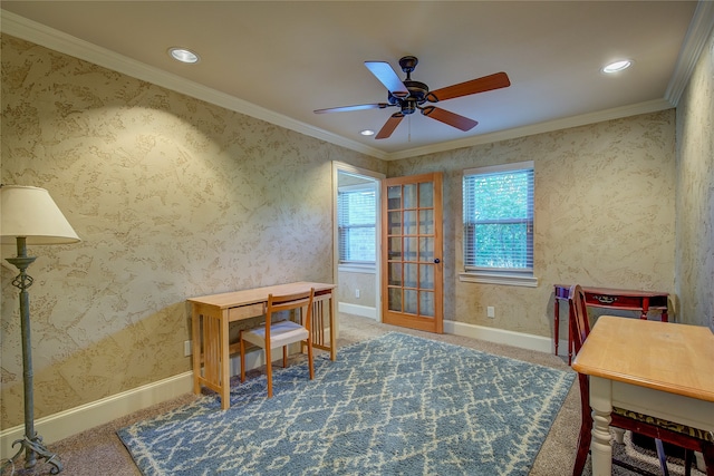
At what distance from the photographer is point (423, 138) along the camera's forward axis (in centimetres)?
400

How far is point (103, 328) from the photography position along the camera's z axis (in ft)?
7.13

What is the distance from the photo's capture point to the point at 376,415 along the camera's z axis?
219cm

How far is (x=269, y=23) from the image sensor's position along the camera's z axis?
1859 mm

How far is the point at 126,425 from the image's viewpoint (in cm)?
212

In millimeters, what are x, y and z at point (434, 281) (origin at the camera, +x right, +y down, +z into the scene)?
(983, 551, 4137)

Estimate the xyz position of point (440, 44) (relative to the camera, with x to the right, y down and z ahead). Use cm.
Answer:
(52, -121, 203)

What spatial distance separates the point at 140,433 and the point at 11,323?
0.96 m

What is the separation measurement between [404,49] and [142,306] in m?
2.53

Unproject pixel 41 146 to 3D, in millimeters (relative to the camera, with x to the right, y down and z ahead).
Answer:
(-1877, -545, 1944)

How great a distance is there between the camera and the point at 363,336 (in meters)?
4.05

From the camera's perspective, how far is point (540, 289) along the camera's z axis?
3.54 m

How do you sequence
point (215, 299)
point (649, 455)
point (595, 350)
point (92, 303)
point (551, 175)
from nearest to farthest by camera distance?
point (595, 350), point (649, 455), point (92, 303), point (215, 299), point (551, 175)

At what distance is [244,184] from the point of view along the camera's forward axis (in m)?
3.00

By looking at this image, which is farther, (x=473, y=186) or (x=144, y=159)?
(x=473, y=186)

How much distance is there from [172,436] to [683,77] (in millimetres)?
4246

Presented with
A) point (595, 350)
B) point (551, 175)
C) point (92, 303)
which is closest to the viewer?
point (595, 350)

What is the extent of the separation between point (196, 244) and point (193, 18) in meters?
1.58

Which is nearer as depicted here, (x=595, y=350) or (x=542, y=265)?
(x=595, y=350)

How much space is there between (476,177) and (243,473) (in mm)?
3676

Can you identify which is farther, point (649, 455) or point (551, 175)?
point (551, 175)

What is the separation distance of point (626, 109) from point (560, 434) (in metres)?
2.90

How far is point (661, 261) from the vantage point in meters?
2.95
